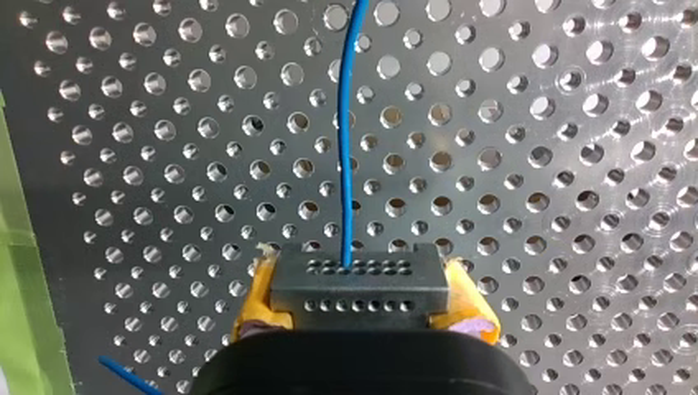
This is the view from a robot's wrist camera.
(1) Can you tell how far the dark grey connector at (x=359, y=285) is from the camera, in m?
Solution: approximately 0.114 m
(2) How far is the surface at (x=73, y=247) located from the dark grey connector at (x=359, y=285), in m?
Solution: approximately 0.192 m
(3) Assess if the surface at (x=73, y=247) is at a larger distance from the camera than the surface at (x=257, y=66). Yes or no?
Solution: yes
(4) The perforated table at (x=577, y=165) is how far from the surface at (x=377, y=92), in m?
Solution: approximately 0.088 m
(5) Which of the surface at (x=425, y=300) and the surface at (x=453, y=142) is at the greater distance from the camera?
Solution: the surface at (x=453, y=142)
(6) The surface at (x=425, y=300) is how far from the surface at (x=567, y=61), in m?
Solution: approximately 0.129 m
